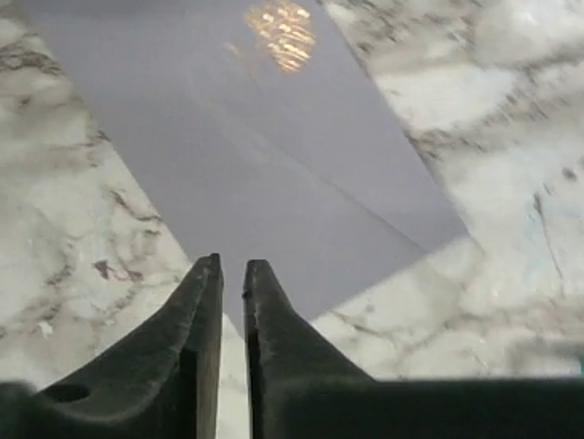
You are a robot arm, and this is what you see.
1. What distance is the point at (516,321) from the camera at?
About 0.269 m from the camera.
2. Please estimate how far the point at (68,351) lies from the point at (144,50).
The distance is about 0.152 m.
3. Estimate the distance that separates the point at (120,324) and the point at (581,258).
It comes to 0.207 m.
4. what is distance of the point at (144,50) to the camera
Estimated at 0.269 m.
